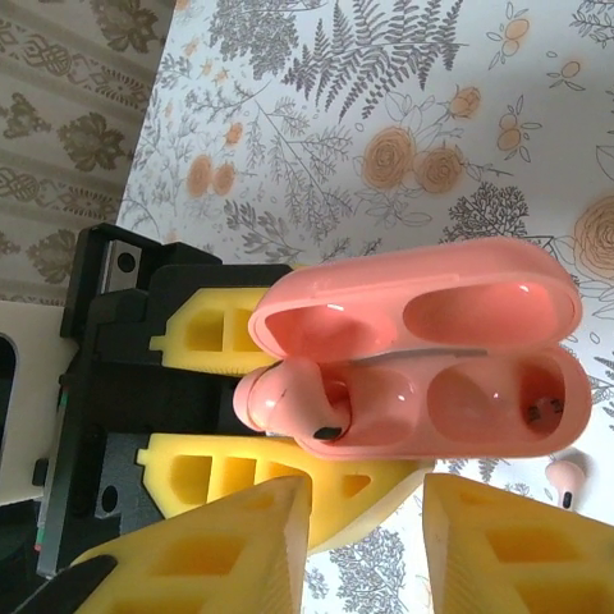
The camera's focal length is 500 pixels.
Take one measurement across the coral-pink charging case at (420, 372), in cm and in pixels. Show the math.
Physical size ≈ 3.9 cm
Endpoints: (408, 251), (429, 456)
Size in pixels = √((429 − 408)² + (456 − 251)²) = 206 px
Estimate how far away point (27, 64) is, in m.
0.513
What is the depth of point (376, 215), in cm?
31.4
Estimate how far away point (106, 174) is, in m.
0.602
